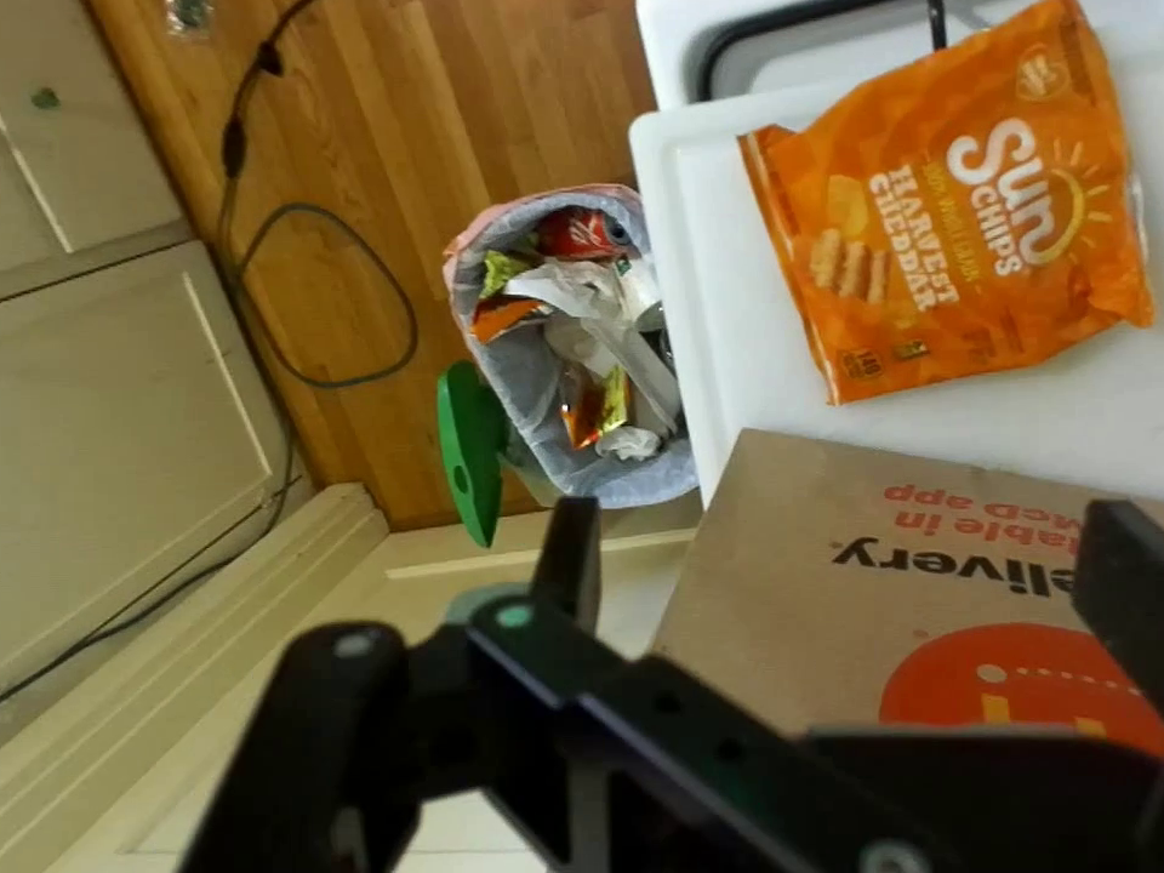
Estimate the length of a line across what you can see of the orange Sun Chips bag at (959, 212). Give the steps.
True size ≈ 13.6 cm
Opposite edges: (909, 66), (1012, 367)
Apparent size = √((1012 - 909)² + (367 - 66)²) = 318 px
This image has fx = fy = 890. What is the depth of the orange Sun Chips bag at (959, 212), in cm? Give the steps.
Distance = focal length · true size / apparent size = 890 · 13.6 / 318 = 38.1 cm
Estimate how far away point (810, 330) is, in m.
0.427
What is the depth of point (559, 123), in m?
1.395
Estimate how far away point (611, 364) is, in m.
1.096
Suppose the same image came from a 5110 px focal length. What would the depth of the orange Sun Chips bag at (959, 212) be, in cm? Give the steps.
Distance = focal length · true size / apparent size = 5110 · 13.6 / 318 = 218.5 cm
